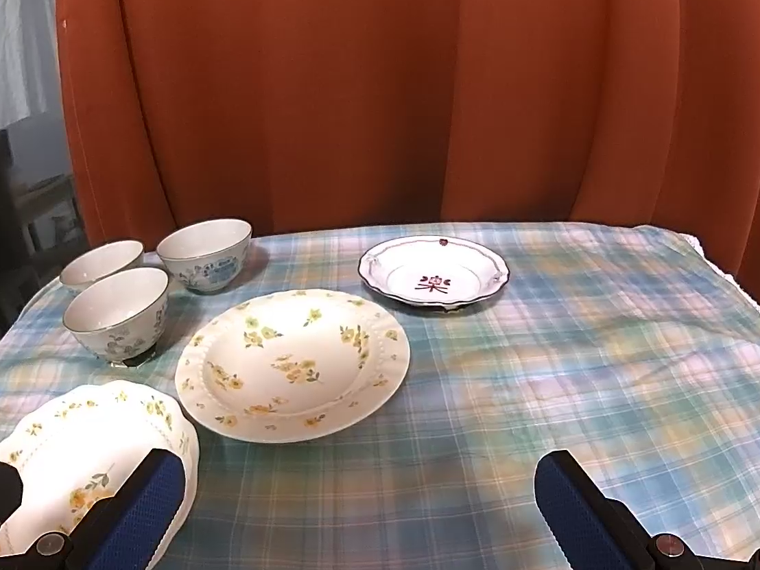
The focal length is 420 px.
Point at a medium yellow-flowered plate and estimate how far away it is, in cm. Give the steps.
Position in the image: (294, 365)
Edge pixels: (177, 391), (408, 341)
Size in the image = √((408 - 177)² + (391 - 341)²) = 236 px
Real size ≈ 19.9 cm
Depth = focal length · real size / size in the image = 420 · 19.9 / 236 = 35.4 cm
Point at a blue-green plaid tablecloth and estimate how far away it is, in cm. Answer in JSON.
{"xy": [603, 399], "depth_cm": 33.3}
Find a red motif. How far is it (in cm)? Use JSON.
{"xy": [435, 279], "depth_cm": 50.3}
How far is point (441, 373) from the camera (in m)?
0.38
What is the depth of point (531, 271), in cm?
53.1
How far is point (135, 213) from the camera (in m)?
0.60
